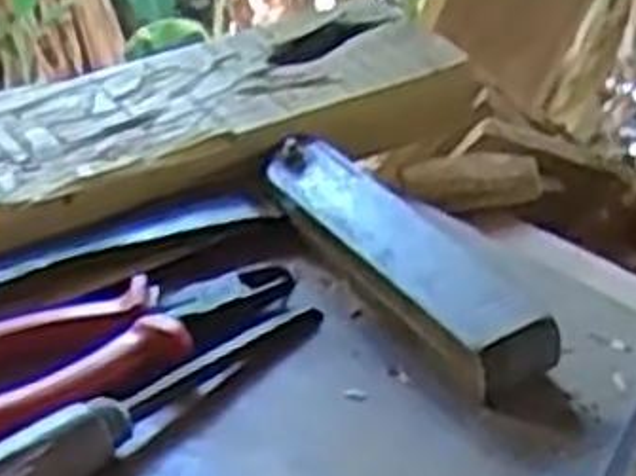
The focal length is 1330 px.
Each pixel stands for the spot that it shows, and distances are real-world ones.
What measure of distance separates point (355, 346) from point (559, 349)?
0.086m

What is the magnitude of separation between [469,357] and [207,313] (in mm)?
114

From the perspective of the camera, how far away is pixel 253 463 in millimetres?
507

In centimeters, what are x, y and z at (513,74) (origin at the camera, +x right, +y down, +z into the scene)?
(15.4, -12.9, 108.0)

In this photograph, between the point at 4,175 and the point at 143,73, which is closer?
the point at 4,175

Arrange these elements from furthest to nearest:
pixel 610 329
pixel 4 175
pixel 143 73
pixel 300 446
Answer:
1. pixel 143 73
2. pixel 4 175
3. pixel 610 329
4. pixel 300 446

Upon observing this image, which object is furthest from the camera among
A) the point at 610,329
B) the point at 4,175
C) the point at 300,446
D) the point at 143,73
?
the point at 143,73

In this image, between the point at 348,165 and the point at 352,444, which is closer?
the point at 352,444

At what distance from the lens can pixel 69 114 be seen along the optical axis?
679 millimetres

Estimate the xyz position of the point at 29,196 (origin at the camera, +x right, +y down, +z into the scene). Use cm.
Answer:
(-13.6, -2.0, 62.0)

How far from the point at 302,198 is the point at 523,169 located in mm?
129

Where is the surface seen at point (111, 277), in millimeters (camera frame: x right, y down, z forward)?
(-93, 18, 593)

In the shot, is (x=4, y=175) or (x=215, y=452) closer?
(x=215, y=452)

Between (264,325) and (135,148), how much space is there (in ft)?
0.430

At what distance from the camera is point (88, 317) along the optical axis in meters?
0.573

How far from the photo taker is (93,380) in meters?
0.532

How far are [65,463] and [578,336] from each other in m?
0.218

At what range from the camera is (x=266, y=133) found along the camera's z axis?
0.664 meters

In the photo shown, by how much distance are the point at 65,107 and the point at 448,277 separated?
0.236m

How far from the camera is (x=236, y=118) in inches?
26.48

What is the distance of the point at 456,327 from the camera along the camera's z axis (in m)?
0.537

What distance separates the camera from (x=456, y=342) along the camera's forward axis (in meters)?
0.533

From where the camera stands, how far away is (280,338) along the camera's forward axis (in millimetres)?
569
